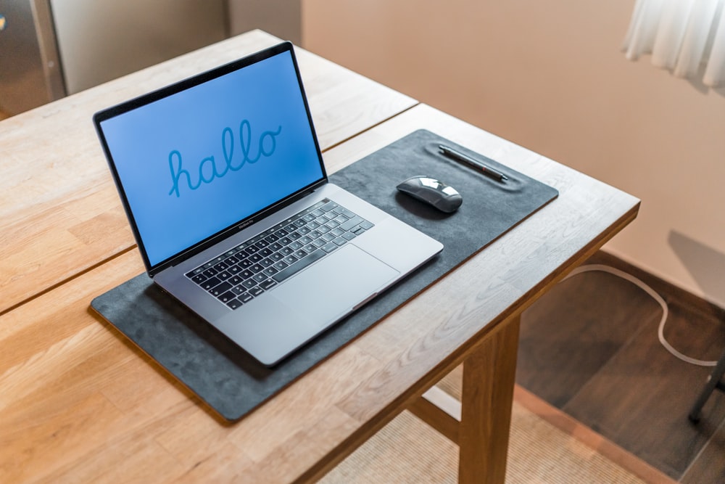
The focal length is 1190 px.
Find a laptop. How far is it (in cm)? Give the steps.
Location: (250, 207)
Edges: (146, 94), (349, 312)
Span in pixels = √((349 - 146)² + (312 - 94)²) = 298 px
Physical span ≈ 41.4 cm
Distance = focal length × physical span / span in pixels = 1190 × 41.4 / 298 = 165.3 cm
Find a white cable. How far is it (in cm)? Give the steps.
Location: (655, 297)
Edges: (589, 264), (713, 366)
Span in pixels = √((713 - 589)² + (366 - 264)²) = 161 px
Physical span ≈ 37.3 cm
Distance = focal length × physical span / span in pixels = 1190 × 37.3 / 161 = 275.7 cm
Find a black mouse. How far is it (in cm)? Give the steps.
Location: (432, 193)
Edges: (401, 182), (460, 203)
Span in pixels = √((460 - 401)² + (203 - 182)²) = 63 px
Physical span ≈ 9.5 cm
Distance = focal length × physical span / span in pixels = 1190 × 9.5 / 63 = 179.4 cm
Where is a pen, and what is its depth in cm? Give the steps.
Location: (471, 162)
Edges: (438, 146), (507, 179)
Span in pixels = √((507 - 438)² + (179 - 146)²) = 76 px
Physical span ≈ 12.1 cm
Distance = focal length × physical span / span in pixels = 1190 × 12.1 / 76 = 189.5 cm
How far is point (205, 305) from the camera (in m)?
1.593
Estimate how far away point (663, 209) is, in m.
2.671
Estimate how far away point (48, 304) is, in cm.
163.0
